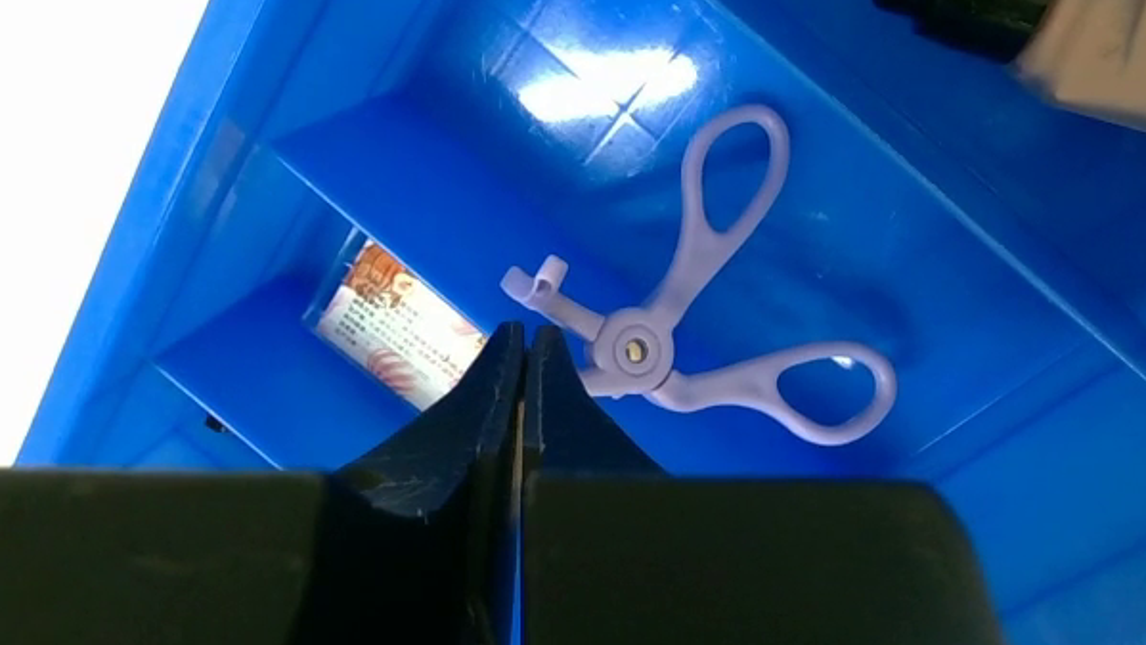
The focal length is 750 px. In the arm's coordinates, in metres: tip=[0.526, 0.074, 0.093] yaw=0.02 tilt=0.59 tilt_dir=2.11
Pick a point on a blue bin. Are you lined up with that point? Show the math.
Blue bin: at (486, 8)
Spot straight below the gripper: (561, 300)
Gap right in the image: about -0.037 m
Gap up in the image: about 0.058 m
Image right, in the arm's axes = (cos(yaw), sin(yaw)) = (cos(0.02), sin(0.02)) = (1.000, 0.020)
Image up, in the arm's axes = (-sin(yaw), cos(yaw)) = (-0.020, 1.000)
Move = gap right * image right + gap up * image up = -0.037 * (1.000, 0.020) + 0.058 * (-0.020, 1.000) = (-0.038, 0.057) m
Target = tip + move = (0.526, 0.074) + (-0.038, 0.057) = (0.488, 0.131) m
Distance to move = sqrt((-0.038)^2 + 0.057^2) = 0.069 m
Lined up (within 0.02 m)? 0.069 >= 0.02, so no
